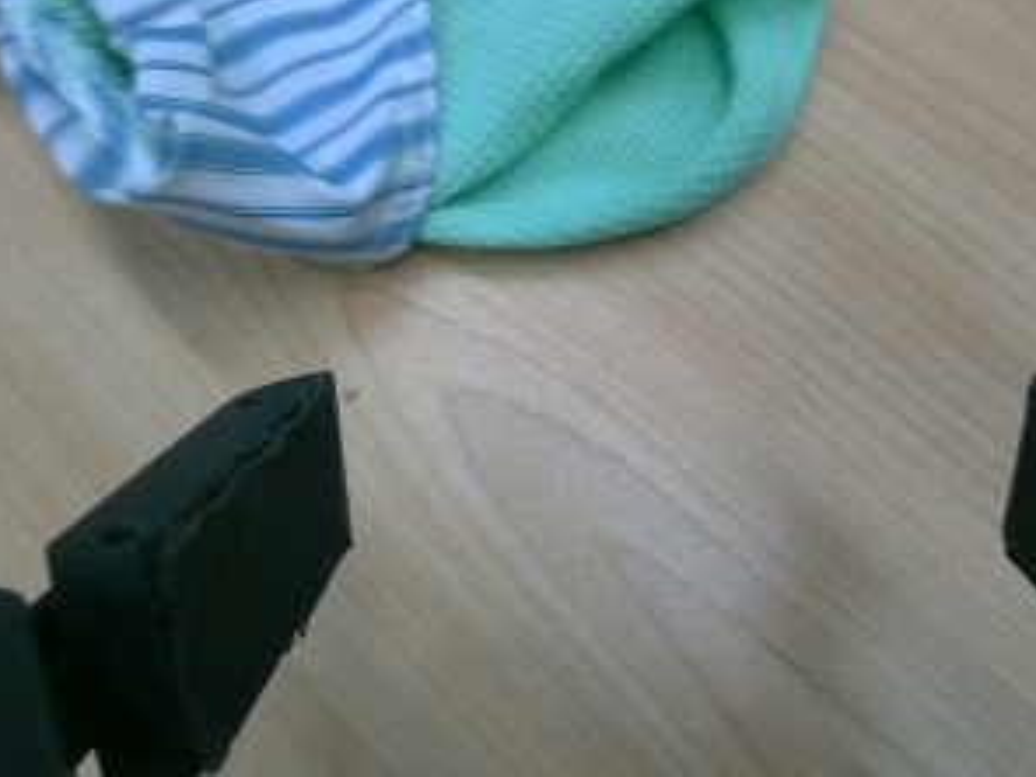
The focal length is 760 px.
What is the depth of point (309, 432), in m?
0.08
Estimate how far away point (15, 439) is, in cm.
12.5
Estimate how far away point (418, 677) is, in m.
0.12
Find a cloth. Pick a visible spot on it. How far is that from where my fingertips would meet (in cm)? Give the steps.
Where the fingertips would meet: pixel (671, 400), depth ≈ 11.2 cm
Cloth: pixel (572, 78), depth ≈ 13.9 cm
Forward = object depth − fingertip depth = 13.9 − 11.2 = 2.7 cm
Right of the fingertips ≈ -1.6 cm
Down from the fingertips ≈ -5.7 cm
Straight-line distance = √(forward² + right² + down²) = √(2.7² + (-1.6)² + (-5.7)²) = 6.5 cm
